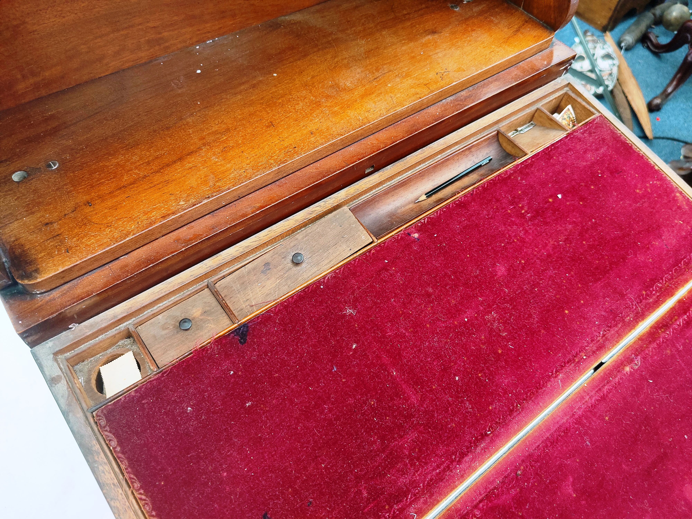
<question>In this image, is the paper scrap in compartment @ <120, 374> over 100 cm away from the camera? True or false?</question>
<answer>False</answer>
<question>The small compartment @ <432, 177>: less than 30 cm from camera? True or false?</question>
<answer>False</answer>
<question>How far from the camera would you say the small wooden slat @ <288, 273> is, in centimeters?</question>
<answer>54.0 cm</answer>
<question>Need depth of the pencil from the camera. Report lengths in centimeters.</question>
<answer>61.5 cm</answer>
<question>How far back from the lens is the spot at <266, 28>, in centimeters?</question>
<answer>61.6 cm</answer>
<question>Has the spot at <419, 405> got more than 70 cm of space between it and the camera? True or false?</question>
<answer>False</answer>
